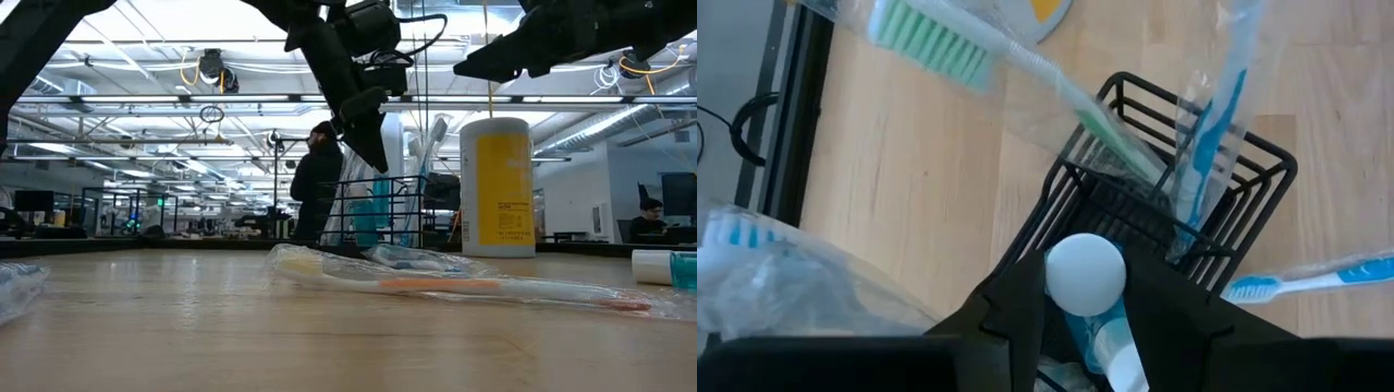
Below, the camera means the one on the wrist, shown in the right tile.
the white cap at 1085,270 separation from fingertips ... 1.8 centimetres
